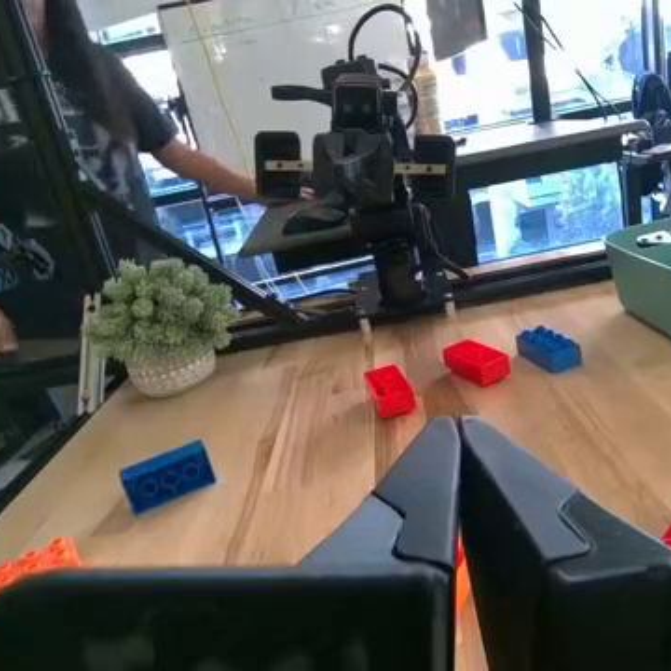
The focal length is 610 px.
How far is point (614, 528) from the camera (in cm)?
6.6
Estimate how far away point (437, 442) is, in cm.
9.3
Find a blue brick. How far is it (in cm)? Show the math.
Position in the image: (174, 474)
Opposite edges: (159, 455), (175, 497)
Apparent span = √((175 - 159)² + (497 - 455)²) = 45 px
True span ≈ 3.5 cm
Distance from the camera = focal length · true span / apparent span = 610 · 3.5 / 45 = 47.4 cm
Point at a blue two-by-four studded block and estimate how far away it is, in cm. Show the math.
Position in the image: (547, 347)
Opposite edges: (518, 334), (578, 364)
Apparent span = √((578 - 518)² + (364 - 334)²) = 67 px
True span ≈ 6.5 cm
Distance from the camera = focal length · true span / apparent span = 610 · 6.5 / 67 = 59.2 cm
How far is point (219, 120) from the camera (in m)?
2.890
